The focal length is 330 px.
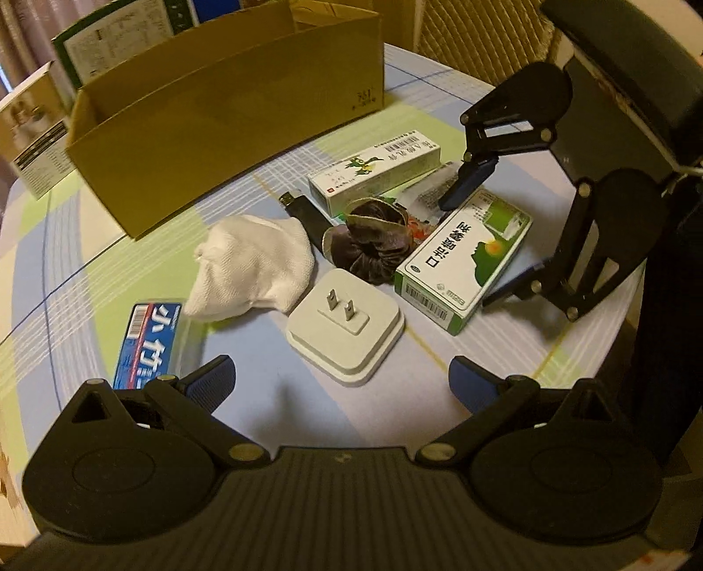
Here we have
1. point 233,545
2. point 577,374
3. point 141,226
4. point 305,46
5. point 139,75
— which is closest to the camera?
point 233,545

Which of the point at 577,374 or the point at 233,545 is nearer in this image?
the point at 233,545

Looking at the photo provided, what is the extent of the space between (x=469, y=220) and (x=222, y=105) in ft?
0.762

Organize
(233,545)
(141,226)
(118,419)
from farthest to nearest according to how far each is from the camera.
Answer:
(141,226)
(118,419)
(233,545)

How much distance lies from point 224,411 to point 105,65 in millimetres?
478

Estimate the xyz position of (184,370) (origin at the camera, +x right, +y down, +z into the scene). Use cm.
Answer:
(-10.9, 6.3, 20.2)

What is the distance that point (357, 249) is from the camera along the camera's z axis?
22.3 cm

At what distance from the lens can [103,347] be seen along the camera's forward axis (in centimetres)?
23.2

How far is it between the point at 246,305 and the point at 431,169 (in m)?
0.220

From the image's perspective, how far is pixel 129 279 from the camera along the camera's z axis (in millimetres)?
269

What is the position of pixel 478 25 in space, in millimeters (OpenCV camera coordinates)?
(373, -701, 650)

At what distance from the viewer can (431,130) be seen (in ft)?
1.154

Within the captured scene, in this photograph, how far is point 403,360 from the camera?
214 millimetres

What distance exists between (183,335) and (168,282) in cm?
8.0

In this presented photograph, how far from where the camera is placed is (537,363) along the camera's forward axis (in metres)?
0.202

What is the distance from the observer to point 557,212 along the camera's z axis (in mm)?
274

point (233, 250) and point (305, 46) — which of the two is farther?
point (305, 46)

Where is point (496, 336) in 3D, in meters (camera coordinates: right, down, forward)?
(0.110, 0.042, 0.216)

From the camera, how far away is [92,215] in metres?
0.322

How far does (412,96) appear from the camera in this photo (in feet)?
1.303

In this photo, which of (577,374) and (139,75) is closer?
(577,374)

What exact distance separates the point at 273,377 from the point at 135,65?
0.433m

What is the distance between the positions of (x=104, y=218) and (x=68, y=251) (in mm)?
64
